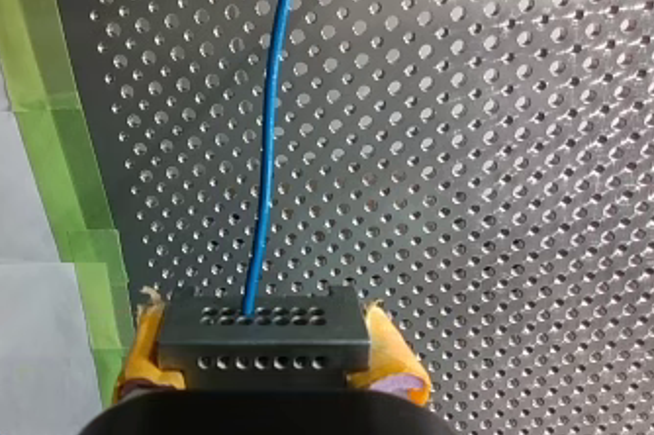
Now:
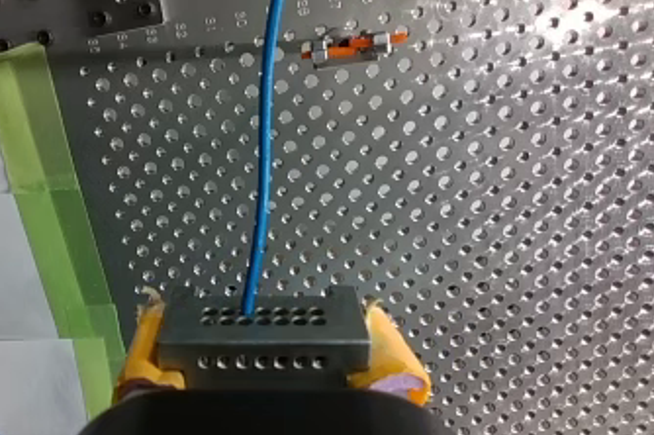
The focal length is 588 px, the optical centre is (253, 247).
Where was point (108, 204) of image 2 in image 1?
[111, 126]
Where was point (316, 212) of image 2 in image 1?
[324, 140]
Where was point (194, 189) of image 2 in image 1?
[200, 112]
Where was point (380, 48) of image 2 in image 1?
out of view
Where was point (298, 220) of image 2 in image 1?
[306, 147]
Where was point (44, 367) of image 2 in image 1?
[45, 291]
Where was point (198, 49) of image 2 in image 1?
out of view
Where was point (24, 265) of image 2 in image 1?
[25, 187]
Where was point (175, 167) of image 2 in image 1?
[180, 88]
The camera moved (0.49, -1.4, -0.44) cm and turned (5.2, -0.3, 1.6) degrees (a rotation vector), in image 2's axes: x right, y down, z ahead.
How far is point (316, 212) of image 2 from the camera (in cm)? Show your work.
Same point in image 1: (324, 140)
Lens distortion: small
Without the rotation = (324, 140) rotated by (-5.2, 0.3, -1.6) degrees = (324, 192)
Parallax in y = 192 - 212 = -20 px
Pixels from centre = 192 - 247 = -55 px
Depth = (focal length * move down - pixels from centre * move ahead) / parallax = (588 * (-1.4) - (-55) * (-0.44)) / (-20) = (-823.2 - 24.2) / (-20) = -847.4 / (-20) = 42.4 cm
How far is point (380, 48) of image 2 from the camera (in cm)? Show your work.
Same point in image 1: out of view, so can't triangulate
Estimated depth: about 22.9 cm
